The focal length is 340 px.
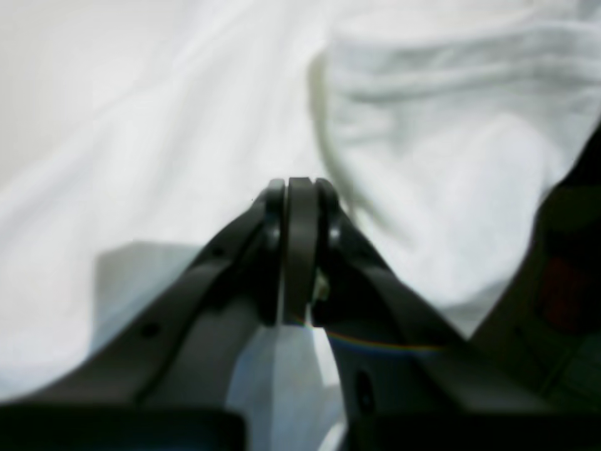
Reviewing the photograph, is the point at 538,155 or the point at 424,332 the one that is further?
the point at 538,155

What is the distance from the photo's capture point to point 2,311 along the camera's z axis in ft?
0.355

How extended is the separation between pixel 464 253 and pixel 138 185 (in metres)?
0.144

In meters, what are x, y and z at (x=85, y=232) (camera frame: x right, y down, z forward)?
(-0.074, 0.002, 0.116)

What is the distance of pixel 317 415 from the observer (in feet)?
0.494

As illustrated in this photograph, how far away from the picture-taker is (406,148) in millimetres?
155

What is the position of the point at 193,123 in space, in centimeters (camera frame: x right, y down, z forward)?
(-3.9, -3.7, 12.3)

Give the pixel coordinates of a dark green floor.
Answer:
(600, 383)

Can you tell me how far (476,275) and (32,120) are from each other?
18.7cm

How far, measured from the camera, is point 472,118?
16.7 centimetres

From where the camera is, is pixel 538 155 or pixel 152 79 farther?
pixel 538 155

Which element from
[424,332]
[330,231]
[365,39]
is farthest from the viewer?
[365,39]

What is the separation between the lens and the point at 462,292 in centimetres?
15.8

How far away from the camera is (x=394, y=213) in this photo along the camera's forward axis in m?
0.148

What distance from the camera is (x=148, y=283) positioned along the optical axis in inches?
4.88

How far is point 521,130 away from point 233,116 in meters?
0.147

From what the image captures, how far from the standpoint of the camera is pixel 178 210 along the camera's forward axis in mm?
125

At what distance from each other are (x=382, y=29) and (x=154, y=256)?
0.426ft
